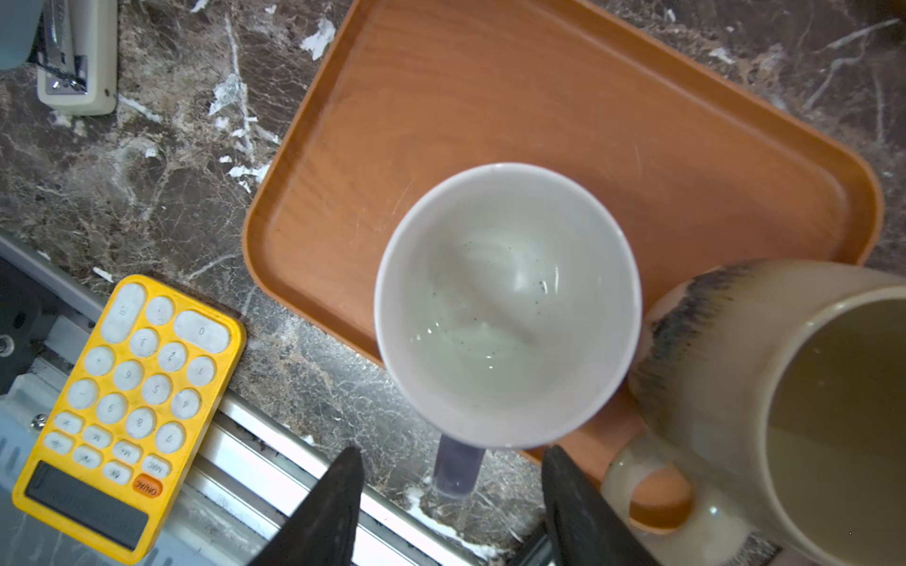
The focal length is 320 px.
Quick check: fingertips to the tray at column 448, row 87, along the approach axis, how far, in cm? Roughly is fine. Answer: 16
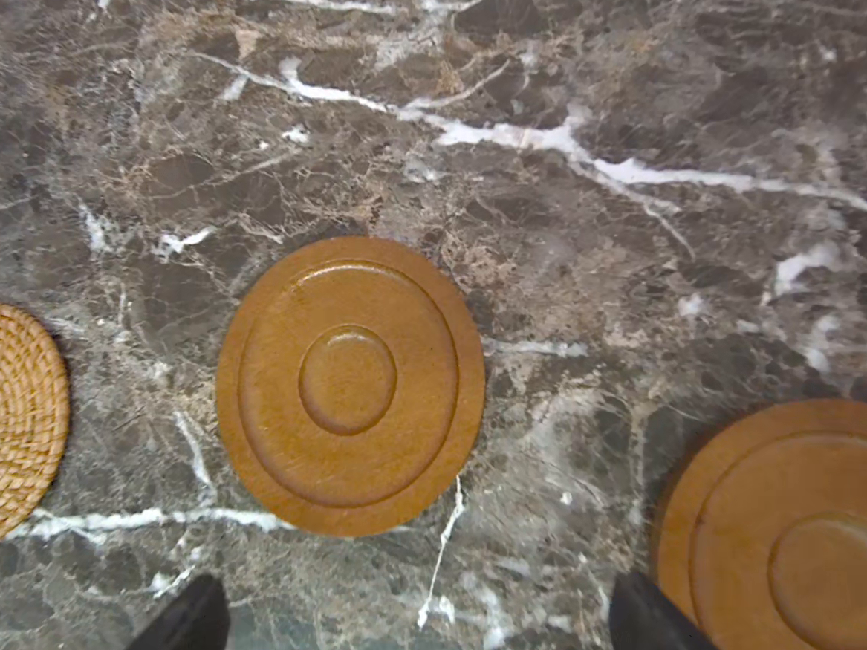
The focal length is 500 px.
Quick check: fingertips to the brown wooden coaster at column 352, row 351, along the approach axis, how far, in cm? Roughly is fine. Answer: 11
